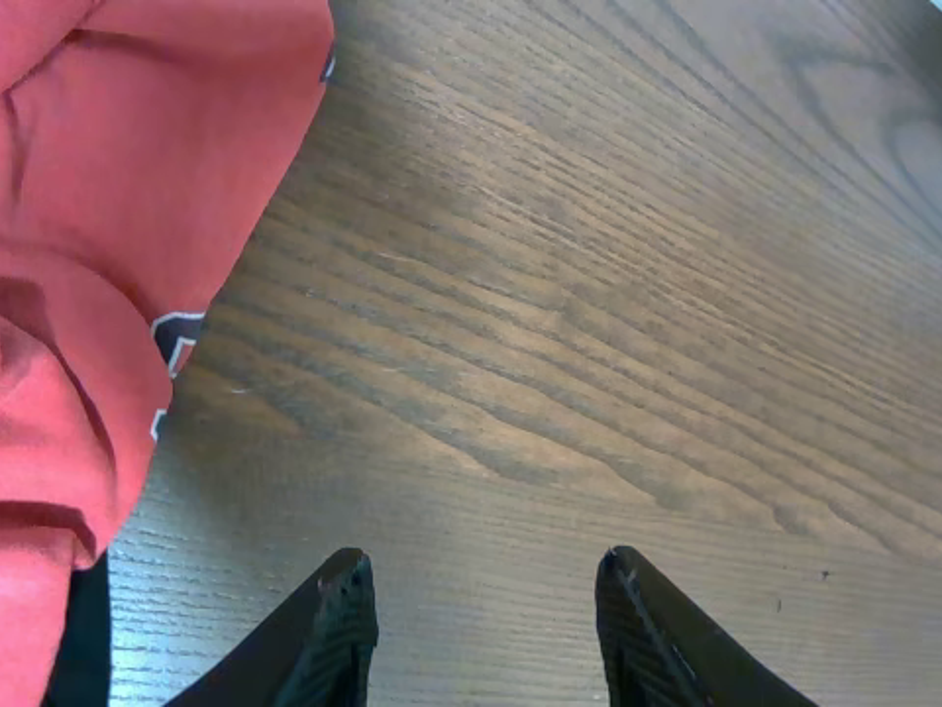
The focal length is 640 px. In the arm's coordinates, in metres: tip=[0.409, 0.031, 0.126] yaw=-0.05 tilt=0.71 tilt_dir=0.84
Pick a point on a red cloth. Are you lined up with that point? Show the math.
Red cloth: at (79, 128)
Where the gripper would land if lowered vertically: (291, 477)
Offset right in the image ≈ -0.064 m
Offset up in the image ≈ 0.097 m
Image right, in the arm's axes = (cos(yaw), sin(yaw)) = (cos(-0.05), sin(-0.05)) = (0.999, -0.050)
Image up, in the arm's axes = (-sin(yaw), cos(yaw)) = (0.050, 0.999)
Move = offset right * image right + offset up * image up = -0.064 * (0.999, -0.050) + 0.097 * (0.050, 0.999) = (-0.059, 0.100) m
Goal = tip + move = (0.409, 0.031) + (-0.059, 0.100) = (0.350, 0.131) m
Length of the move = sqrt((-0.059)^2 + 0.100^2) = 0.116 m
Lined up (within 0.02 m)? 0.116 >= 0.02, so no
